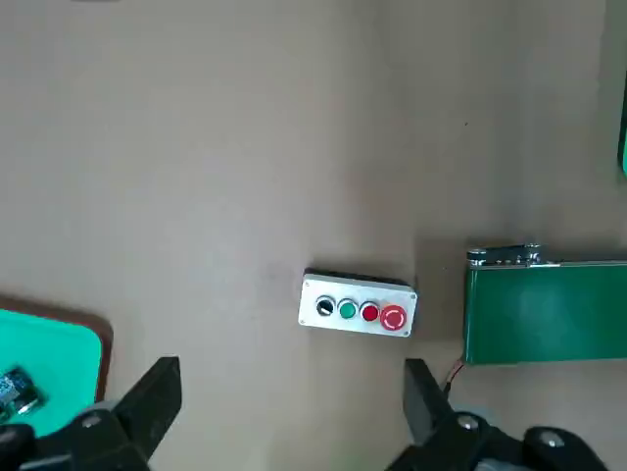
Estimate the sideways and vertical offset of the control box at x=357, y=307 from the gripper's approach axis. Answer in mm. 63 mm right, then 97 mm down.
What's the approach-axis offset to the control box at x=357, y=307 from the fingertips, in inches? 15.4 in.
